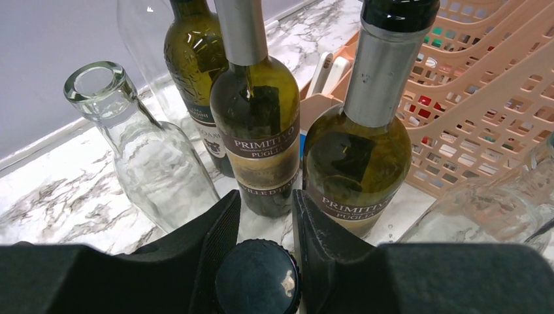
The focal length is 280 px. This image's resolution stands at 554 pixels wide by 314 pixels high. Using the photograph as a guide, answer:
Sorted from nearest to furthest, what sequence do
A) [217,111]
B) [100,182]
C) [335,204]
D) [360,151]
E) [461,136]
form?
1. [360,151]
2. [335,204]
3. [217,111]
4. [461,136]
5. [100,182]

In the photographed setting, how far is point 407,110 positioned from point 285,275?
0.377m

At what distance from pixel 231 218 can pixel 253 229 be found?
9.64 inches

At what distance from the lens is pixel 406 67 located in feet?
0.408

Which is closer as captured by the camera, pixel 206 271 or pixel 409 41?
pixel 206 271

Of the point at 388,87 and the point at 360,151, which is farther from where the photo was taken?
the point at 360,151

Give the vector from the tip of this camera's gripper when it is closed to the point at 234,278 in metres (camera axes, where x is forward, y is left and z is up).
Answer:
(-0.060, 0.007, -0.018)

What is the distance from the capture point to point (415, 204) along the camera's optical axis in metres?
0.365

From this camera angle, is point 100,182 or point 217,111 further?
point 100,182

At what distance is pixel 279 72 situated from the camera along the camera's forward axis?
208 millimetres

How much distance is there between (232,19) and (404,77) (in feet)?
0.333

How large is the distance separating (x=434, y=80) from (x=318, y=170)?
346 millimetres

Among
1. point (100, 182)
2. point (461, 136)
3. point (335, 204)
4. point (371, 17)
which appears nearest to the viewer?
point (371, 17)

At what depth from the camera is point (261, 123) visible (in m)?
0.214

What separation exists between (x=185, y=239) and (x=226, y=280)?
19mm

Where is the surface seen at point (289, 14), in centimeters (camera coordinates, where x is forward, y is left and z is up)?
(61.9, -2.2, 32.1)

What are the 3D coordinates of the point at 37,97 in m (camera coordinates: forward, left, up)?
(0.425, 0.368, 0.096)

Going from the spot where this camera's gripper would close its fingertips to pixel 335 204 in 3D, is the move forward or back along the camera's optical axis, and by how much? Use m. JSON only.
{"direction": "forward", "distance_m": 0.046}

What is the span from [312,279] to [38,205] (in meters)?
0.470

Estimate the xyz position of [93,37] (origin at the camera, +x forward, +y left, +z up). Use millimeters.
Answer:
(423, 283, 186)

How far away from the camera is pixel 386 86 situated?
5.17 inches

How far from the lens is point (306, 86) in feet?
1.398

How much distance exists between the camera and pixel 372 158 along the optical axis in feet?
0.546

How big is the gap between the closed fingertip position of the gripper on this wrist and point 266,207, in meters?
0.191

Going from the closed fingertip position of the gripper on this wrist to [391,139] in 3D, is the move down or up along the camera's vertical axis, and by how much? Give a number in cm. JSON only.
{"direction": "up", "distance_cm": 3.1}

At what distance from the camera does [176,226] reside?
0.223 metres

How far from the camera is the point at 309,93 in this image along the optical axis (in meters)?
0.406
